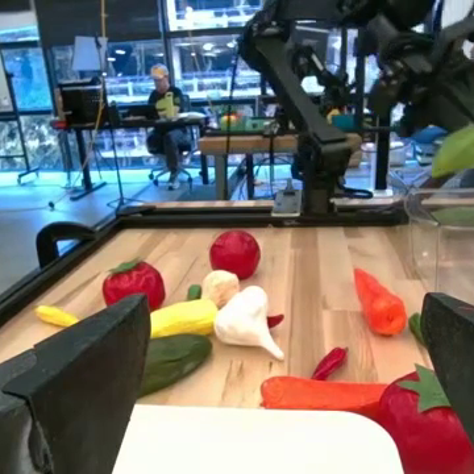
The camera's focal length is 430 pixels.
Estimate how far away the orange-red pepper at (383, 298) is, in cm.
43.0
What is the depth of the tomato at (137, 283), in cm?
46.7
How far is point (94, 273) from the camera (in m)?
0.617
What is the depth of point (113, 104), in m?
3.866
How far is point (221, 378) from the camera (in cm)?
37.7
